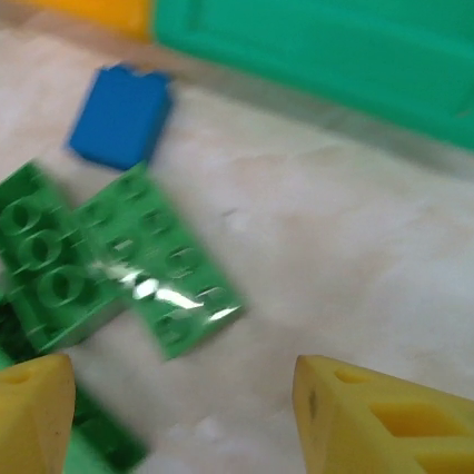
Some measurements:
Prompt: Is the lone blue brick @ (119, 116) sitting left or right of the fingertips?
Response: Left.

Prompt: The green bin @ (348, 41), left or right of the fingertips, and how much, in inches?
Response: Right: 2.0 in.

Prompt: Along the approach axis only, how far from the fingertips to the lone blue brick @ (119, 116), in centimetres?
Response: Roughly 10.2 cm.

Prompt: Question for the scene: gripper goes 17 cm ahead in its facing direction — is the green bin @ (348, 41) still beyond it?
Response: No.

